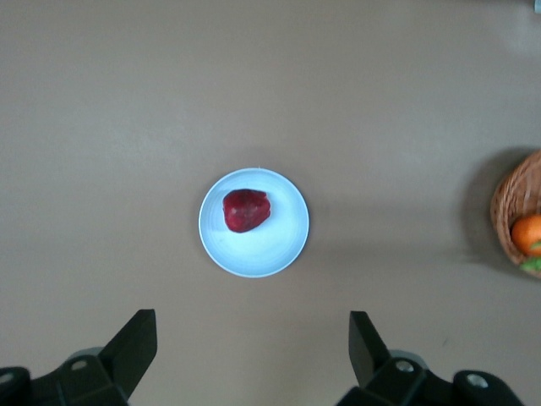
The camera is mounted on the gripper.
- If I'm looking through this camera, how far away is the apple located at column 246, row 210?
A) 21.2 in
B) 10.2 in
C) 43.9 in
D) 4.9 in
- A
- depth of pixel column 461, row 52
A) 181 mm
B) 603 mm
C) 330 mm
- B
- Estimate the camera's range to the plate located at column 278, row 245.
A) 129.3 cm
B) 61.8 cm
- B
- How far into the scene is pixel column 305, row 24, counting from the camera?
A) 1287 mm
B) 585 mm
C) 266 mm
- B
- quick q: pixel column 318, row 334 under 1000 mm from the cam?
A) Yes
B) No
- A
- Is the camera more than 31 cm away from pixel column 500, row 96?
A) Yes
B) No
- A
